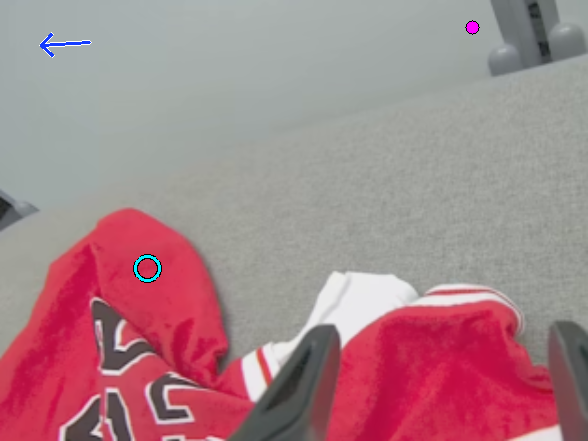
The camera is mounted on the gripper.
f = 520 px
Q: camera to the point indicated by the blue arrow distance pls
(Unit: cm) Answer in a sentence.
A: It's roughly 82.4 cm from the lens.
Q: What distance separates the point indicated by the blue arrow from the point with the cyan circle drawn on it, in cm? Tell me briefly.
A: About 61.4 cm apart.
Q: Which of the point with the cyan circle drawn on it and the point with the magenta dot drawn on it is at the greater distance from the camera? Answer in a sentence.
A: That would be the point with the magenta dot drawn on it.
